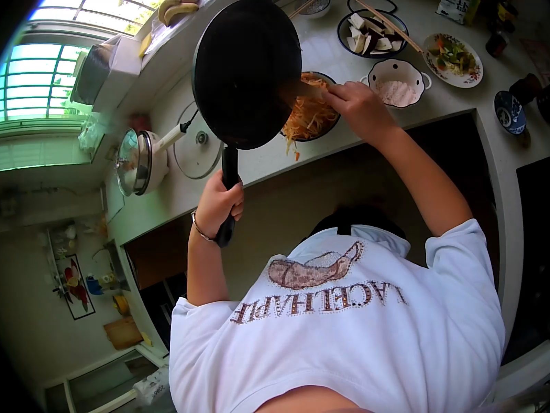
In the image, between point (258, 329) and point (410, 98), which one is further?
point (410, 98)

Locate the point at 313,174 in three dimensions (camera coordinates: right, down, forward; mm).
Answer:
(241, -207, 1336)

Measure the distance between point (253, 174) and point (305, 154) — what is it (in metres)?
0.165

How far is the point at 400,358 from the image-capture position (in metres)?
0.135

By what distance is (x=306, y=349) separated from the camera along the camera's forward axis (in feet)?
0.599

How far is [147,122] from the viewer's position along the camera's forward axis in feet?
3.021

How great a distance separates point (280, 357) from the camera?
0.182 m

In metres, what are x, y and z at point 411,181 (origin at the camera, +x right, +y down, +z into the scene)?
(0.195, -0.036, 0.259)

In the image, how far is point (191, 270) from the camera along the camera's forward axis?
1.110 ft

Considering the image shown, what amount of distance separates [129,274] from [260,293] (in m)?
1.769

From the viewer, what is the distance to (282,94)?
40.7 centimetres

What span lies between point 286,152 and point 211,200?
0.316m

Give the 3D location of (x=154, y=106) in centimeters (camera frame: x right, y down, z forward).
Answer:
(-63.9, -50.9, 88.3)

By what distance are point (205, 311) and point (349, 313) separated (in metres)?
0.240

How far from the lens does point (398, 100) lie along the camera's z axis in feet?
1.269

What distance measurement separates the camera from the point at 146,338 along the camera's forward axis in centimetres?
165.3

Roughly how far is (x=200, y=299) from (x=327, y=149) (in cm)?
44.5

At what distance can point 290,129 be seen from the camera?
480 mm

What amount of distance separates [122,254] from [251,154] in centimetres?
161.1
